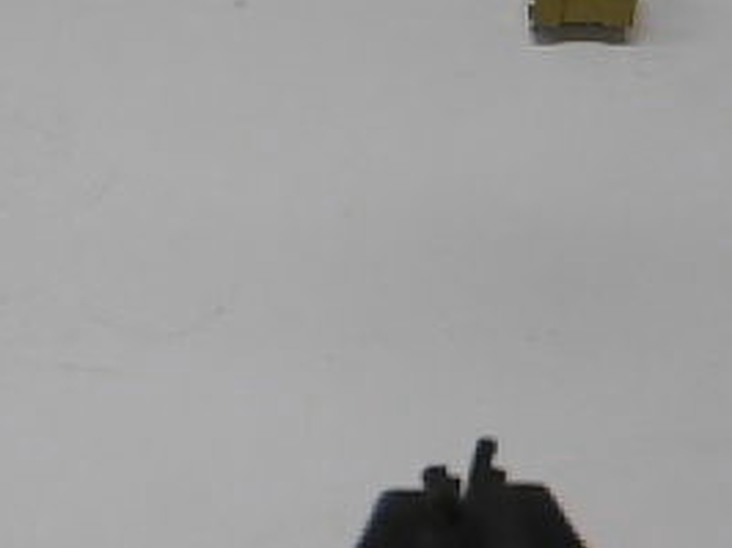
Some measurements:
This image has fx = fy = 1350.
Q: What distance separates pixel (202,318) from the camera? Round it.
A: 0.39 m
Q: Looking at this photo, what's the depth of pixel (590,392)? Round it.
A: 0.37 m
Q: Depth reading at pixel (392,194)? Round it.
A: 0.42 m
Q: camera to pixel (183,403) distance pls
Round it.
A: 0.38 m
Q: What distance separates pixel (678,78) from the camera? Round it.
A: 0.44 m
Q: depth of pixel (28,386)
Round it.
A: 0.38 m
